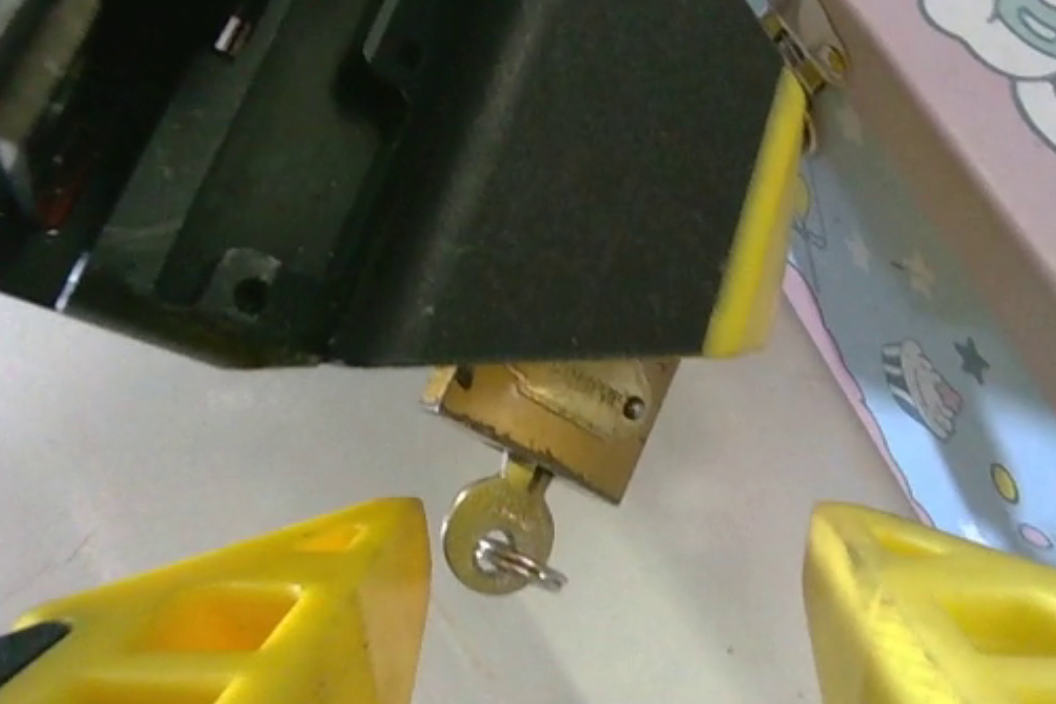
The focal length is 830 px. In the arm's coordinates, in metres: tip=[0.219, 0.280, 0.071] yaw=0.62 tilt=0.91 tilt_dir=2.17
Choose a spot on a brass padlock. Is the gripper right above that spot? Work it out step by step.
Brass padlock: at (559, 409)
Spot straight below the gripper: (609, 574)
Error right in the picture ≈ -0.007 m
Error up in the picture ≈ 0.016 m
Picture right, in the arm's axes = (cos(yaw), sin(yaw)) = (cos(0.62), sin(0.62)) = (0.814, 0.581)
Picture up, in the arm's axes = (-sin(yaw), cos(yaw)) = (-0.581, 0.814)
Move = error right · picture right + error up · picture up = -0.007 · (0.814, 0.581) + 0.016 · (-0.581, 0.814) = (-0.015, 0.009) m
Target = tip + move = (0.219, 0.280) + (-0.015, 0.009) = (0.204, 0.289) m
Distance to move = √((-0.015)² + 0.009²) = 0.017 m
Lined up (within 0.02 m)? 0.017 < 0.02, so yes
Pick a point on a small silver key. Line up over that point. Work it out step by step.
Small silver key: at (498, 536)
Spot straight below the gripper: (609, 574)
Error right in the picture ≈ -0.014 m
Error up in the picture ≈ 0.001 m
Picture right, in the arm's axes = (cos(yaw), sin(yaw)) = (cos(0.62), sin(0.62)) = (0.814, 0.581)
Picture up, in the arm's axes = (-sin(yaw), cos(yaw)) = (-0.581, 0.814)
Move = error right · picture right + error up · picture up = -0.014 · (0.814, 0.581) + 0.001 · (-0.581, 0.814) = (-0.012, -0.007) m
Target = tip + move = (0.219, 0.280) + (-0.012, -0.007) = (0.207, 0.273) m
Distance to move = √((-0.012)² + (-0.007)²) = 0.014 m
Lined up before moving (within 0.02 m)? 0.014 < 0.02, so yes
